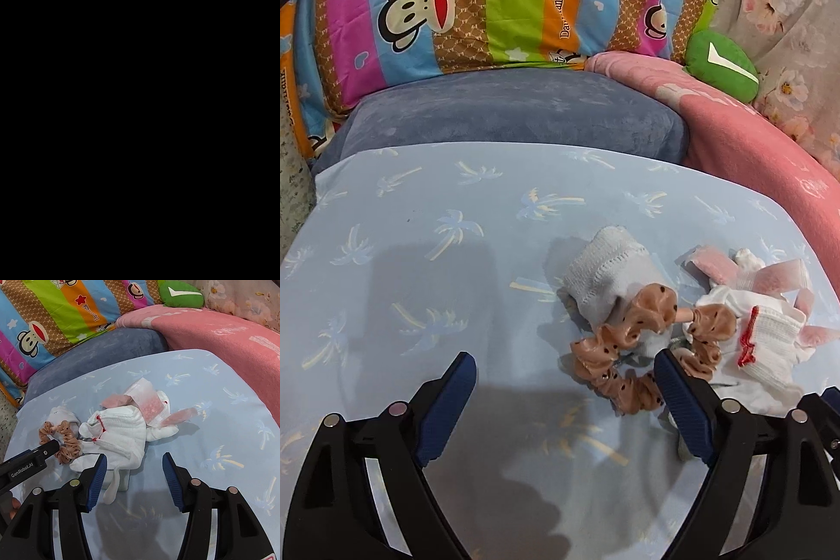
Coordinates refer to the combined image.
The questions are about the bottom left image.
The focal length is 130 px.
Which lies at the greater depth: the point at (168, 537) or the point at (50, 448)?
The point at (50, 448)
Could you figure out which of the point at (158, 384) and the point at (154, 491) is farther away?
The point at (158, 384)
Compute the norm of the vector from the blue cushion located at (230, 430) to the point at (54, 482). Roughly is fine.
Around 27 centimetres
